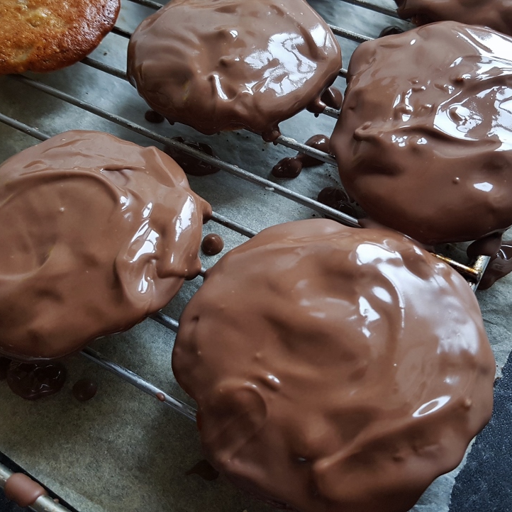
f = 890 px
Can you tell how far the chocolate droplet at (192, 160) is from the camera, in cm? 29.3
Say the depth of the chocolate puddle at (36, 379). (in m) 0.263
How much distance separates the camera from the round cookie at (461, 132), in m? 0.249
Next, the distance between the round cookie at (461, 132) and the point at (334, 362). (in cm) 7.7
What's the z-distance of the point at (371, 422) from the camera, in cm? 21.7
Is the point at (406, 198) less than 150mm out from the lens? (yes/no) no
